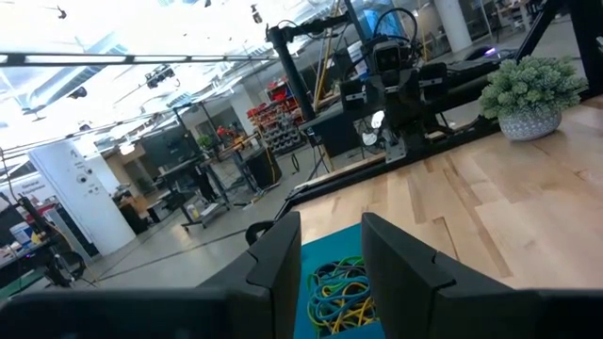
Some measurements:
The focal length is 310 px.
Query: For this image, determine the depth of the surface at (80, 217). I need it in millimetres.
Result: ~3884 millimetres.
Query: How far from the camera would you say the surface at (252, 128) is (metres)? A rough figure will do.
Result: ~4.03 metres.
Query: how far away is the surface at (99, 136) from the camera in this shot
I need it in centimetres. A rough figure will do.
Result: ~419 centimetres.
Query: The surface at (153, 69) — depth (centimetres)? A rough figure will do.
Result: ~426 centimetres.
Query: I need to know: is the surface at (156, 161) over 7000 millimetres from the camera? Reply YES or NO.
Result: NO.
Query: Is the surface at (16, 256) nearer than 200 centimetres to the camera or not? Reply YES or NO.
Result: NO.
